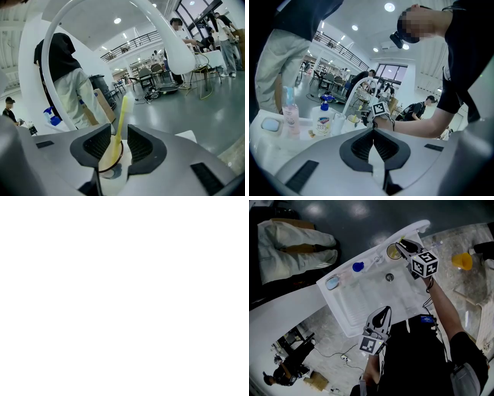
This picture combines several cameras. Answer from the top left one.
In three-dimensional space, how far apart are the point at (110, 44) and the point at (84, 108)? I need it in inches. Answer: Around 250.9 inches.
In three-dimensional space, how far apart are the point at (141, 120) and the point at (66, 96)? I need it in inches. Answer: Around 40.0 inches.
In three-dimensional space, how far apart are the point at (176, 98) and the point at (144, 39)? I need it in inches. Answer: Around 217.8 inches.
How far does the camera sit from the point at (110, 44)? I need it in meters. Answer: Around 4.844 meters.
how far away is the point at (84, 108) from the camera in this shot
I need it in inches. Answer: Around 31.9 inches.
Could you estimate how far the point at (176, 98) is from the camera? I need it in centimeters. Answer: Around 107.3 centimeters.
